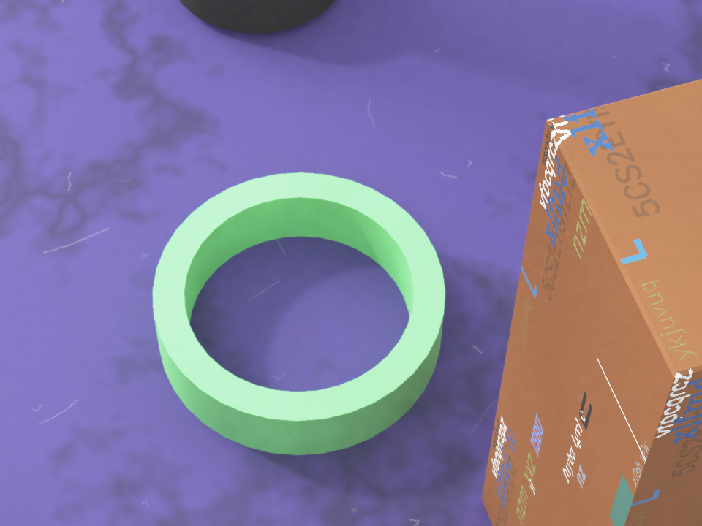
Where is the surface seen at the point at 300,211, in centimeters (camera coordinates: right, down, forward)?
(-1.7, -1.8, 60.7)

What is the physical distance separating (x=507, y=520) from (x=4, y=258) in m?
0.202

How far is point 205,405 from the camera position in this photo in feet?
1.857

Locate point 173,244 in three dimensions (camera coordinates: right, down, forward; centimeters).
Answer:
(-6.0, -0.6, 58.8)

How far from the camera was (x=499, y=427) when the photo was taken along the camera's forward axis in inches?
20.28

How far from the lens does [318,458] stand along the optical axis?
572mm

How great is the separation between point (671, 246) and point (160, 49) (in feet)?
1.084

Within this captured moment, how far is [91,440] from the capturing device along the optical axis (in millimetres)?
575

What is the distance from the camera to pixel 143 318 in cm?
60.0

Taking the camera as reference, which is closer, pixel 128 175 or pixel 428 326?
pixel 428 326

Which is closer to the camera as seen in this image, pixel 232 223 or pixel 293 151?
pixel 232 223

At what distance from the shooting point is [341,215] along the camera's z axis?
603 mm

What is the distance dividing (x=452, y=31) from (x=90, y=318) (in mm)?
183

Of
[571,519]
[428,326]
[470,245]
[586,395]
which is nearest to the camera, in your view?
[586,395]

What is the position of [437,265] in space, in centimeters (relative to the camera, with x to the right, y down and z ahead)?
(2.9, 0.1, 58.5)

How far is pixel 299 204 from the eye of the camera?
60.3 cm

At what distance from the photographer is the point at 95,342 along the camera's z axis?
595mm

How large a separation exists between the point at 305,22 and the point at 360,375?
153 mm

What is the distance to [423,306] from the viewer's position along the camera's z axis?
57.6 centimetres

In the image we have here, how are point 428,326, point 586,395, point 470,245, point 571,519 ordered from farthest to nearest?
point 470,245, point 428,326, point 571,519, point 586,395

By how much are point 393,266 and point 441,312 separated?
0.118 feet

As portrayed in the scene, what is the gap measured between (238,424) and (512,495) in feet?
0.313
